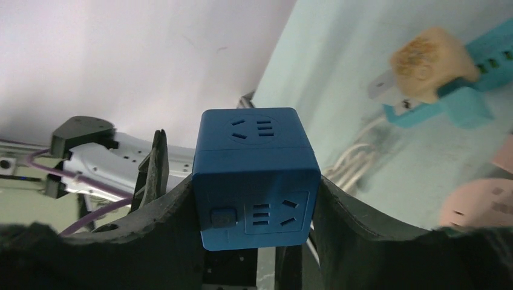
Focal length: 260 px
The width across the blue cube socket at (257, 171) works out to 0.056 m.
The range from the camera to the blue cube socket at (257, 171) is 0.112 m.
